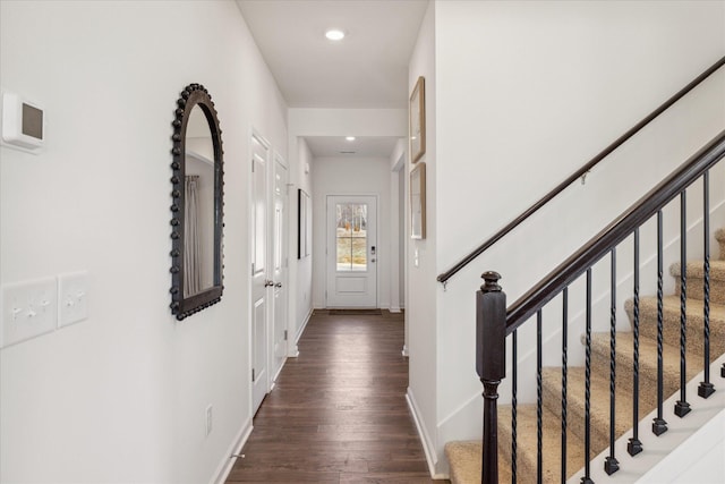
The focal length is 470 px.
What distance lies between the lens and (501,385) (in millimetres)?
2459

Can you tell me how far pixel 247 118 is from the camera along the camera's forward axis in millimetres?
2943

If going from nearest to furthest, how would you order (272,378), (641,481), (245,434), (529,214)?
(641,481)
(529,214)
(245,434)
(272,378)

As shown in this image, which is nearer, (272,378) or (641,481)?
(641,481)

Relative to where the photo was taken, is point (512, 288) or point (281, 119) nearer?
point (512, 288)

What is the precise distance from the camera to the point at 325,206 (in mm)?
7738

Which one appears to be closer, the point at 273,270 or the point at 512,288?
the point at 512,288

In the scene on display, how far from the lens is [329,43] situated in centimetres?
325

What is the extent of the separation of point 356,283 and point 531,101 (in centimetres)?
561

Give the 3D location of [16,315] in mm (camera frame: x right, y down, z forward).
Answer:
(-672, 143, 919)

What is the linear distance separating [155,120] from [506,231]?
1641 mm

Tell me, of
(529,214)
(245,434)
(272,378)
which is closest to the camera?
(529,214)

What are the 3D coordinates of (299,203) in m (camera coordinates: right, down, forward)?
(-0.72, -0.44, 5.44)

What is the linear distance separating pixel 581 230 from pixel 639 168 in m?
0.46

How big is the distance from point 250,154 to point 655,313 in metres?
2.40

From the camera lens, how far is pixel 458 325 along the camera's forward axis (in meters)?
2.46

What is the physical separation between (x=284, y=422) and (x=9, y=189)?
2.57 m

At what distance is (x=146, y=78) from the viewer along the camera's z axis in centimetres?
152

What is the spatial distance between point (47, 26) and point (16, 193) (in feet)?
1.25

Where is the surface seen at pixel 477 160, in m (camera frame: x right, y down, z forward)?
(0.59, -0.42, 2.45)

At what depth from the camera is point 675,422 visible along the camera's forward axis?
1.40 m

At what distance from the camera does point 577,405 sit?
2.01m

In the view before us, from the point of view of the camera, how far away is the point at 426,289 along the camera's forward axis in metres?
2.80
